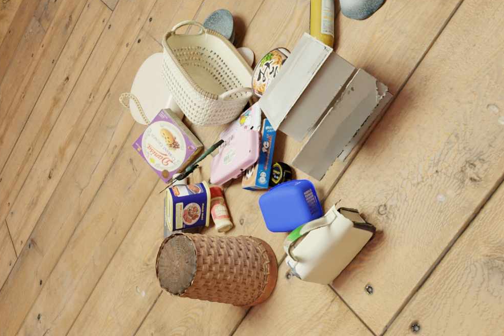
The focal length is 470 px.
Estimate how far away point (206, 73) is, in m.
1.036
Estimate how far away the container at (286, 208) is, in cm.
94.0
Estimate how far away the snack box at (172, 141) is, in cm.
124.6
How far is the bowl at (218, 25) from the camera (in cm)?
123.8
